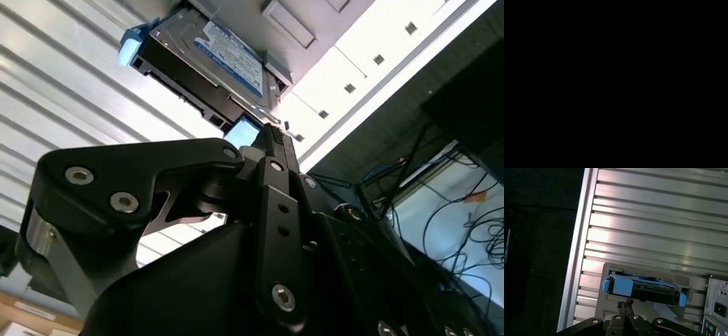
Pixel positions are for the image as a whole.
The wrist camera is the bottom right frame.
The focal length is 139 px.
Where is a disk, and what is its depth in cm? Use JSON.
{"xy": [643, 289], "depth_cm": 19.8}
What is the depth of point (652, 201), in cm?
35.4
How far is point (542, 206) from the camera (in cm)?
114.7
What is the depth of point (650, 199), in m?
0.354
